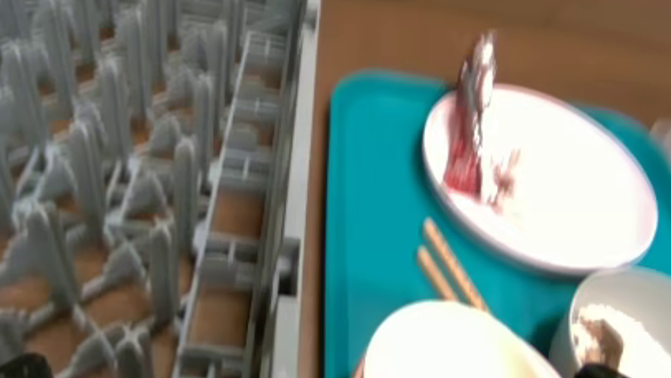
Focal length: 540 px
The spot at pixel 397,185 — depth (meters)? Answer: 0.403 m
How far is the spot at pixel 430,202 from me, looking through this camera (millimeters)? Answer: 400 mm
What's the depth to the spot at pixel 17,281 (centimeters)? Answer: 29.1 cm
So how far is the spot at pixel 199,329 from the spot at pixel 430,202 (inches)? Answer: 7.6 in
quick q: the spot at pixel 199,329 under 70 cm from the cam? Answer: yes
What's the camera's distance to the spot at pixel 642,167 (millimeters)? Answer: 484 mm
